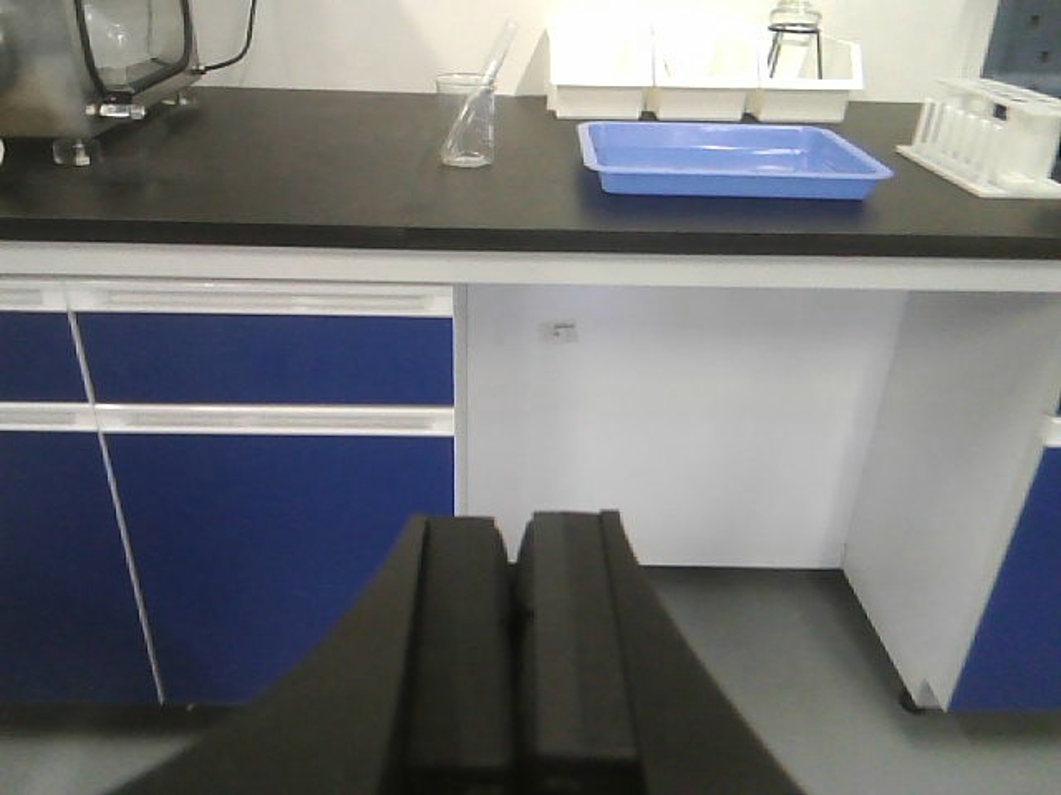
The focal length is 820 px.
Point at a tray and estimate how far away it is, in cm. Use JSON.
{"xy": [717, 153], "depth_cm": 105.6}
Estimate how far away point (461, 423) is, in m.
1.002
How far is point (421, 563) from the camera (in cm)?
10.2
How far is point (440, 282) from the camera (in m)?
0.829
